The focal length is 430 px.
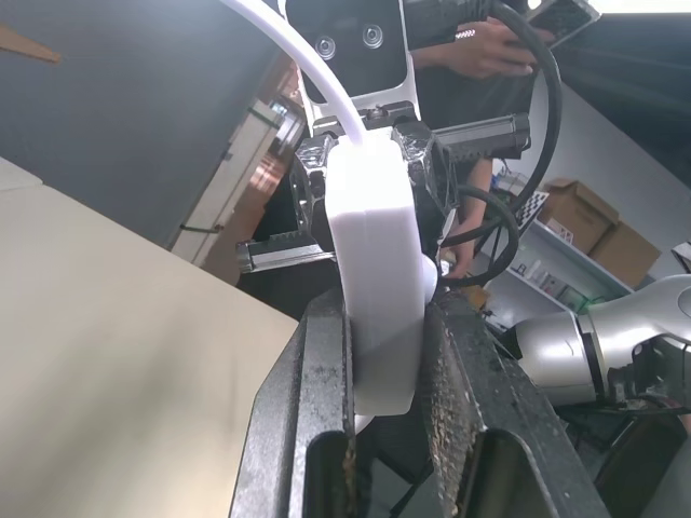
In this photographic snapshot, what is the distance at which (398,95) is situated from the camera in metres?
0.172

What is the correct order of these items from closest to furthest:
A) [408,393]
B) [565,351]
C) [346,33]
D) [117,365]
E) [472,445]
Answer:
[472,445]
[408,393]
[346,33]
[565,351]
[117,365]

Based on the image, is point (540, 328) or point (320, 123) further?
point (540, 328)

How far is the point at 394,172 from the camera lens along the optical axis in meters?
0.077

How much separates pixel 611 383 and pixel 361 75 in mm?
249

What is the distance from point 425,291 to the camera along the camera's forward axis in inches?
3.20

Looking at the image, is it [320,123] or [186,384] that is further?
[186,384]

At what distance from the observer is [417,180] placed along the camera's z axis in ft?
0.309

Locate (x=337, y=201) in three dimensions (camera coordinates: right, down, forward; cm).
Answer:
(-0.1, -1.0, 7.4)

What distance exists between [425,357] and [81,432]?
340 mm

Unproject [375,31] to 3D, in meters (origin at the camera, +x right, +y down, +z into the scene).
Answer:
(0.011, -0.088, 0.162)

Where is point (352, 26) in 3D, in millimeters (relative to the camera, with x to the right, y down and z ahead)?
(3, -89, 161)

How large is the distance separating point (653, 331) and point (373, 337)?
265 mm

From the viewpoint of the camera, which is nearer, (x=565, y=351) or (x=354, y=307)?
(x=354, y=307)

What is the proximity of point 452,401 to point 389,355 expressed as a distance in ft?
0.062

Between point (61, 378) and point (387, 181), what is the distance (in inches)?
15.18

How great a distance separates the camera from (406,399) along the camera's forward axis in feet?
0.296

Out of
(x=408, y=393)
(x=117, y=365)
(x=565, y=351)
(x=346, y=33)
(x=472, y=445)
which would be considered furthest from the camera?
(x=117, y=365)

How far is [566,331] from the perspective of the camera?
292 millimetres

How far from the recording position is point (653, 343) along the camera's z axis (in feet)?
0.864

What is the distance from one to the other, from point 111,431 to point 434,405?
350 millimetres

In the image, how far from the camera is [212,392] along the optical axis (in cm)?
46.8

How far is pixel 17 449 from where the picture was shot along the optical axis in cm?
27.5
